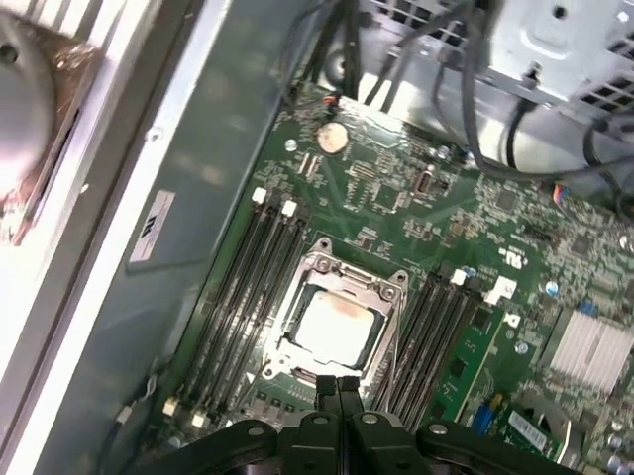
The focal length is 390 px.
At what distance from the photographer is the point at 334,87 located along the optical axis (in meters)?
0.28

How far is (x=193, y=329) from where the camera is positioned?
264mm

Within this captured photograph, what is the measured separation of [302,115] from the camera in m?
0.26

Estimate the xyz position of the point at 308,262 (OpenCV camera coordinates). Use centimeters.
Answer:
(-0.4, 1.4, 25.9)

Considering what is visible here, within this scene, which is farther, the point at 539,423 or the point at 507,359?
the point at 507,359

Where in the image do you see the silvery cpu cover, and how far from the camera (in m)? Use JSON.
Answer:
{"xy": [343, 279], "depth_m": 0.256}

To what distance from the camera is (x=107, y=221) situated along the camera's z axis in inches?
4.50

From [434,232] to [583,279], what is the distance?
0.345 ft

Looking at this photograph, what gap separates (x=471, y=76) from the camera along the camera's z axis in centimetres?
19.5

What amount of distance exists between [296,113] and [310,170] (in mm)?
40

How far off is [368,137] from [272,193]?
73 mm

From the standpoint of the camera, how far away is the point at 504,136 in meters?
0.27

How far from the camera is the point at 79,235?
0.373ft

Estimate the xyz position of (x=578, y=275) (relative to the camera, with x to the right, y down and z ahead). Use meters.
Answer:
(0.176, 0.022, 0.259)

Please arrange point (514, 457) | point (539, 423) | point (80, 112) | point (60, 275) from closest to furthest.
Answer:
point (514, 457), point (60, 275), point (539, 423), point (80, 112)

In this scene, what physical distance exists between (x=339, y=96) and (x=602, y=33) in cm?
13.4

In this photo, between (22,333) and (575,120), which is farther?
(575,120)

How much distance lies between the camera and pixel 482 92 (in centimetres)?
27.2
